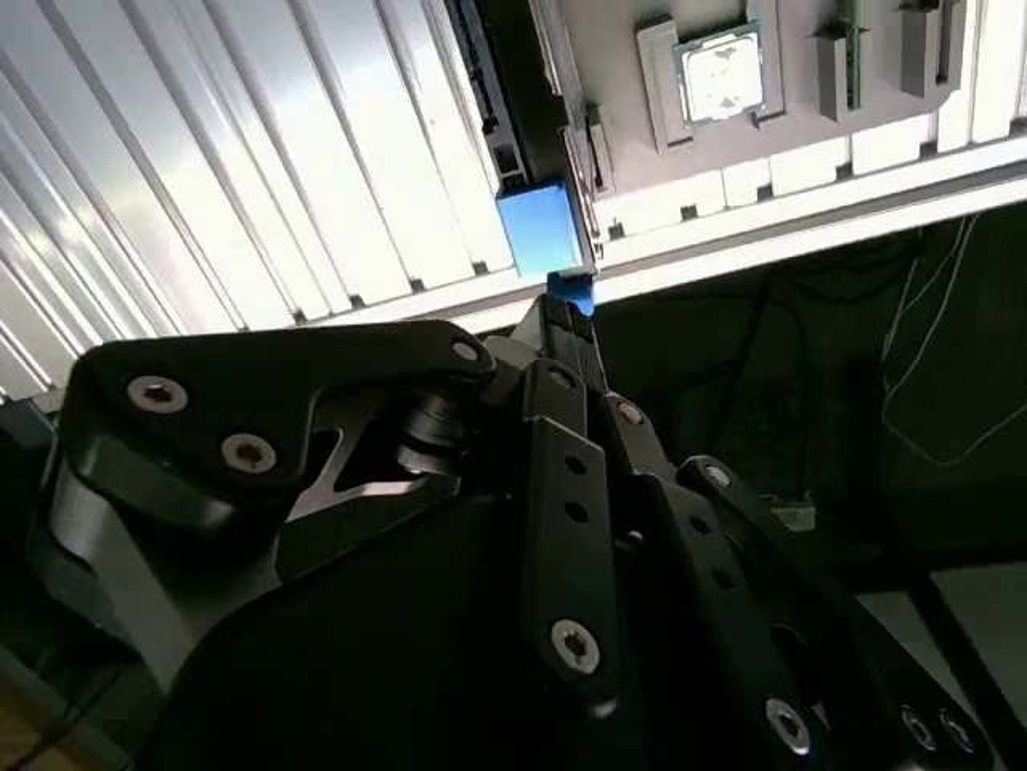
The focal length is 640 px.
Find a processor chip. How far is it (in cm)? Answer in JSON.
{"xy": [722, 65], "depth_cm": 28.1}
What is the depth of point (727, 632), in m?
0.075
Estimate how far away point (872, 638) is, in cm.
9.3
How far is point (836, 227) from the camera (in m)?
0.336
